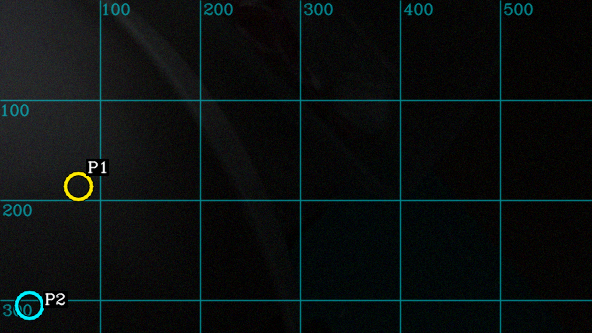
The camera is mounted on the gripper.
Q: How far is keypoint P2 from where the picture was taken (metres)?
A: 0.129m
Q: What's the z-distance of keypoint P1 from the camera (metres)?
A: 0.115m
